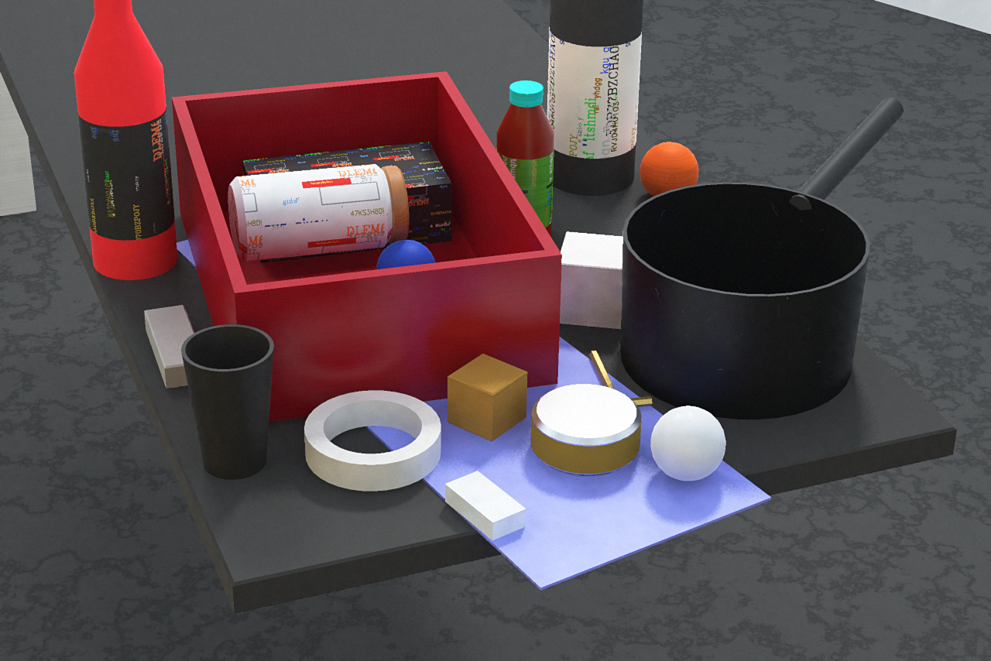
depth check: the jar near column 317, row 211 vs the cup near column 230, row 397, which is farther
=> The jar is more distant.
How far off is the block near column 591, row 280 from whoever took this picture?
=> 1.71 m, roughly.
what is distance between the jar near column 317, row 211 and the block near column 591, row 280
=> ~0.24 m
